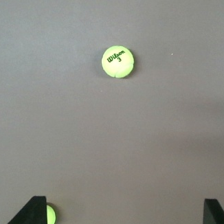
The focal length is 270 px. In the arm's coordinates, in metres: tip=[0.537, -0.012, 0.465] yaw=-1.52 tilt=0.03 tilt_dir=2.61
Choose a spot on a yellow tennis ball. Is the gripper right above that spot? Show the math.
Yellow tennis ball: at (117, 62)
Where the gripper would land: (142, 115)
Offset right in the picture ≈ -0.048 m
Offset up in the picture ≈ 0.122 m
Picture right, in the arm's axes = (cos(yaw), sin(yaw)) = (cos(-1.52), sin(-1.52)) = (0.051, -0.999)
Picture up, in the arm's axes = (-sin(yaw), cos(yaw)) = (0.999, 0.051)
Move = offset right × picture right + offset up × picture up = -0.048 × (0.051, -0.999) + 0.122 × (0.999, 0.051) = (0.119, 0.054) m
New position = tip + move = (0.537, -0.012) + (0.119, 0.054) = (0.656, 0.042) m
Distance to move = √(0.119² + 0.054²) = 0.131 m
Lined up (within 0.02 m)? 0.131 ≥ 0.02, so no
